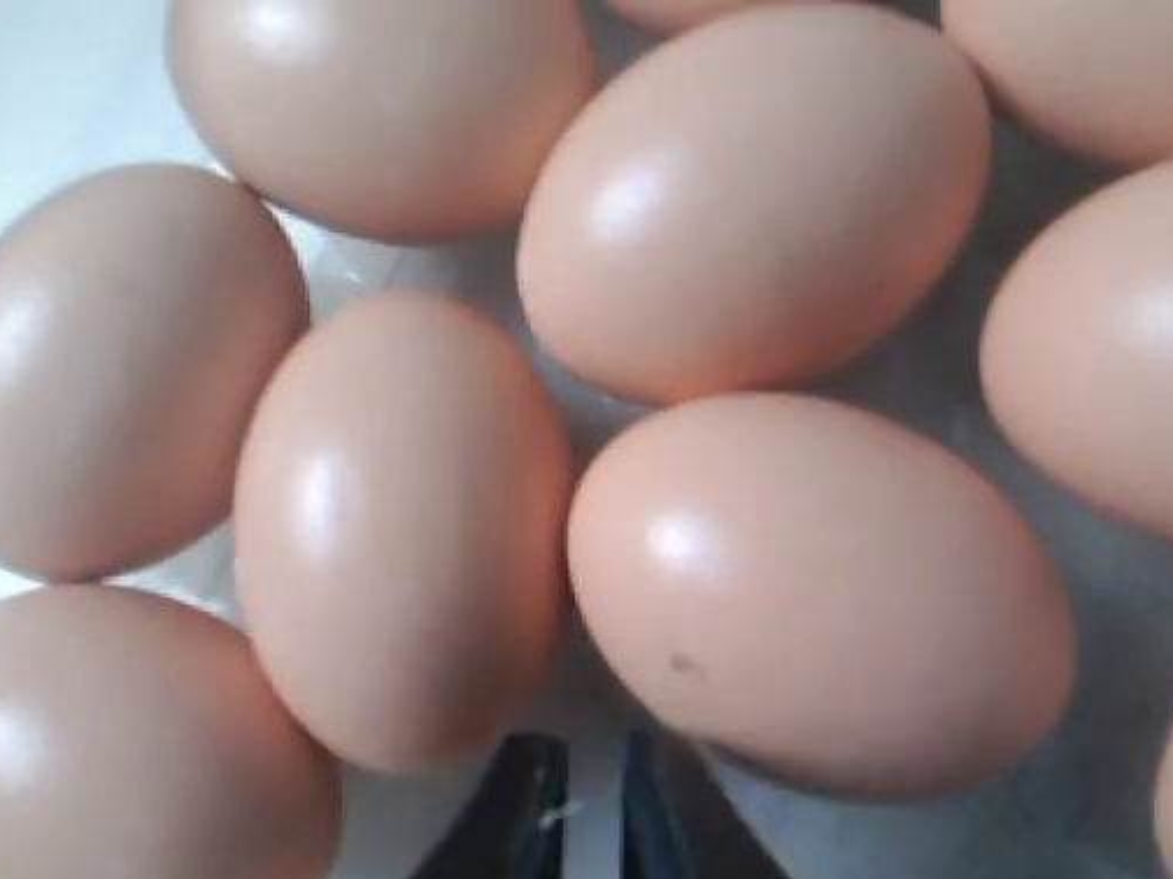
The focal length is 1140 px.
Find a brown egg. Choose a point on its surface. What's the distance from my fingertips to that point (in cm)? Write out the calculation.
Where the fingertips would meet: at (599, 813), depth ≈ 12.0 cm
Brown egg: at (764, 191), depth ≈ 11.9 cm
Forward = object depth - fingertip depth = 11.9 - 12.0 = -0.1 cm
Right of the fingertips ≈ 1.7 cm
Down from the fingertips ≈ -6.5 cm
Straight-line distance = √(forward² + right² + down²) = √((-0.1)² + 1.7² + (-6.5)²) = 6.7 cm
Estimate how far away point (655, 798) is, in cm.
10.1
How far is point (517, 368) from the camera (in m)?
0.130
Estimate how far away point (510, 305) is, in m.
0.170
